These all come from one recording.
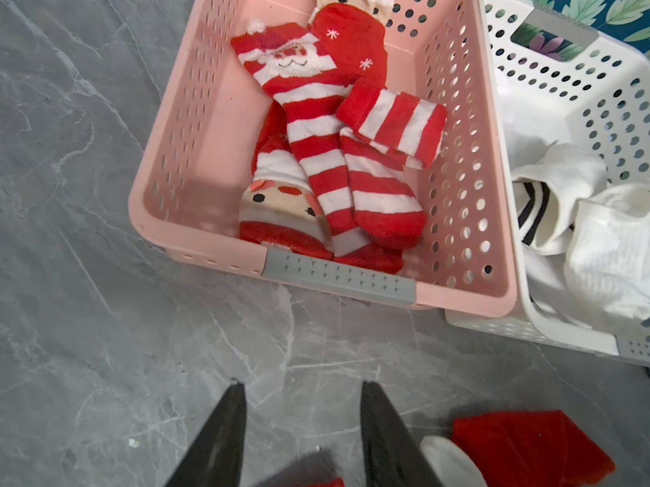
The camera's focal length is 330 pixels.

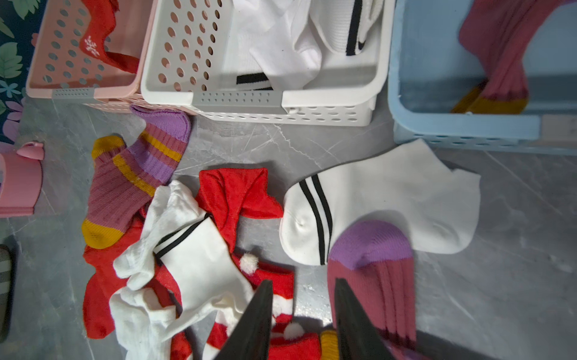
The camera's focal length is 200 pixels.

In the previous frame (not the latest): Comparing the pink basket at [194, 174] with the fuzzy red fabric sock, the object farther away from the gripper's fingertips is the fuzzy red fabric sock.
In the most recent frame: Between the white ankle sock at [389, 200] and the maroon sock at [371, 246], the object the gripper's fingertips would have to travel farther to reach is the white ankle sock.
